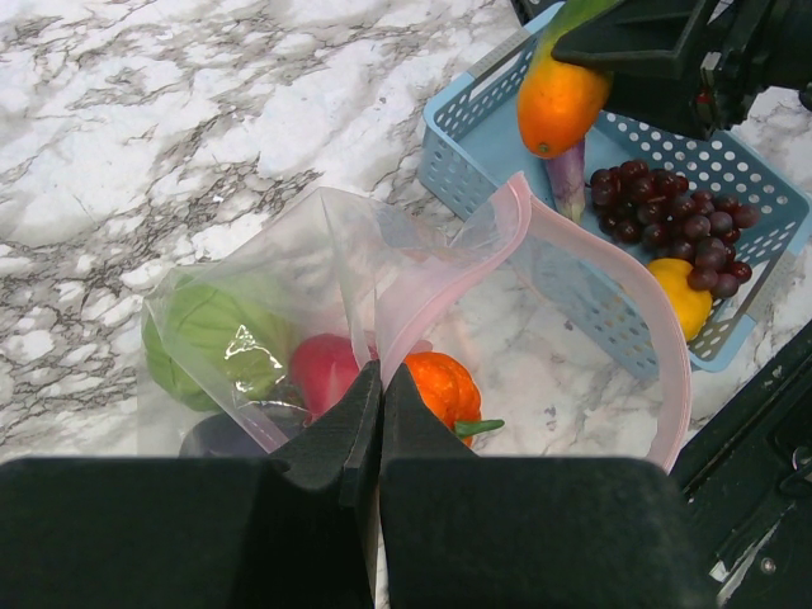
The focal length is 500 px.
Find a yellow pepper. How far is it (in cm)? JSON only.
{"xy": [692, 305], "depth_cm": 38.3}
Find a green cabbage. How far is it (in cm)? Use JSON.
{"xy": [241, 339], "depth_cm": 34.4}
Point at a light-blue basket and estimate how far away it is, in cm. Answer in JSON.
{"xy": [470, 111], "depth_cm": 44.4}
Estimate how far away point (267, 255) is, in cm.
40.0
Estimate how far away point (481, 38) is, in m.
0.53
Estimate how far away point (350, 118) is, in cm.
46.7
